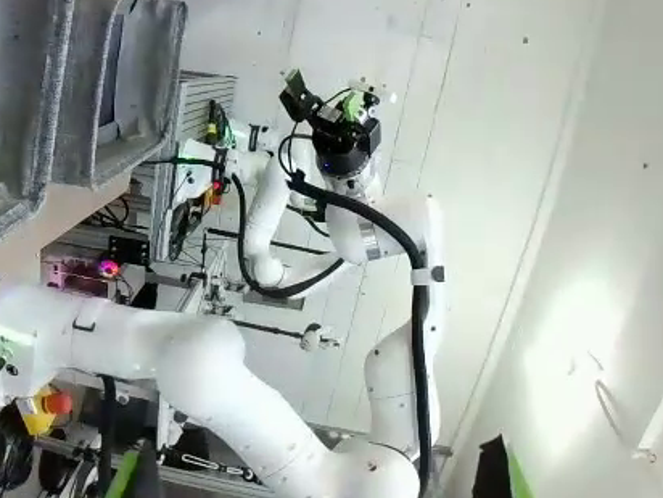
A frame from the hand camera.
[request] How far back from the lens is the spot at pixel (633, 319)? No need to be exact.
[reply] 240 cm
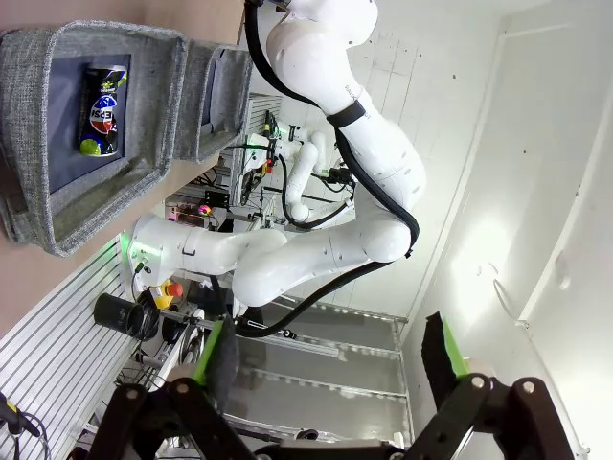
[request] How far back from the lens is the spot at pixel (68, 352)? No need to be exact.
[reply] 58 cm
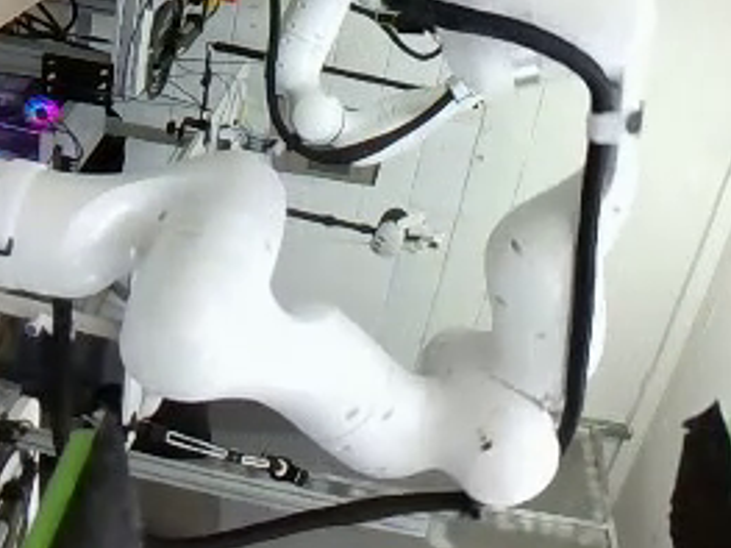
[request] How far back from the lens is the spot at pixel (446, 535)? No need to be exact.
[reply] 387 cm
